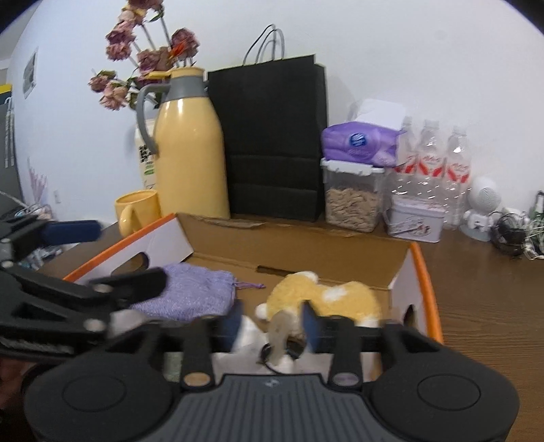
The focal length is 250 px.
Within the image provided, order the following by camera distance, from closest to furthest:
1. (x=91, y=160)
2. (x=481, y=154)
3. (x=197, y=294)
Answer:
(x=197, y=294)
(x=481, y=154)
(x=91, y=160)

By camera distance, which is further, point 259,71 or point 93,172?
point 93,172

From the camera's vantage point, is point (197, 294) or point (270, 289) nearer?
point (197, 294)

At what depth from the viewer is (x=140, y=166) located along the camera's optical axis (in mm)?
512

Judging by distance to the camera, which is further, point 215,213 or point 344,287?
point 215,213

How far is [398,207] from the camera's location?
1.332 ft

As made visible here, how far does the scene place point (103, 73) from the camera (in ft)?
1.455

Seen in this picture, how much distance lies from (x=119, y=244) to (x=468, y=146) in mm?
633

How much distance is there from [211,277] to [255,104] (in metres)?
0.354

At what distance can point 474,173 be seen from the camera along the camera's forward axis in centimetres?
41.3

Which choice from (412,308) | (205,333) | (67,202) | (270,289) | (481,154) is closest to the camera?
(205,333)

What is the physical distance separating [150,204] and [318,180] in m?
0.325

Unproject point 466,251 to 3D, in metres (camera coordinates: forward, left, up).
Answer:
(0.371, -0.359, -0.010)

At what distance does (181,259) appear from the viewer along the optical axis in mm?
356

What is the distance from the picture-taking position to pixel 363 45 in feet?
1.278

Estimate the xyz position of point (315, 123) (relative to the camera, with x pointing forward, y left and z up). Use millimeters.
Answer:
(411, -75, 218)

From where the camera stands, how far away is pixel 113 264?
0.253m

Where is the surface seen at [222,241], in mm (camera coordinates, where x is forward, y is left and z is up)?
(349, 71, 5)

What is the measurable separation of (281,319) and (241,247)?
0.507ft

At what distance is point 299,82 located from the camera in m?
0.387

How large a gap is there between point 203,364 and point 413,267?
8.99 inches

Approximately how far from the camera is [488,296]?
255 millimetres

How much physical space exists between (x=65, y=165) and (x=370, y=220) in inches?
57.42
